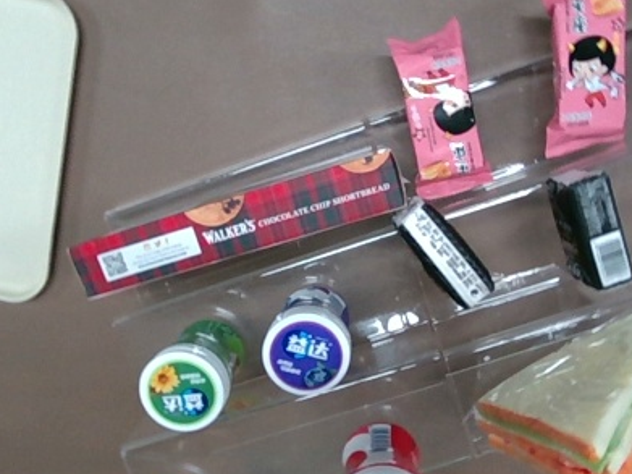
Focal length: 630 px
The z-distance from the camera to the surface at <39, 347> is 22.7 inches.
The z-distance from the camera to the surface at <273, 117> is 21.0 inches.
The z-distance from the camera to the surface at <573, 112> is 17.7 inches.
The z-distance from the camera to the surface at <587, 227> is 15.1 inches.
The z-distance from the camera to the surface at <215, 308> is 19.6 inches.
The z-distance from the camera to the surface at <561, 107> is 17.8 inches.
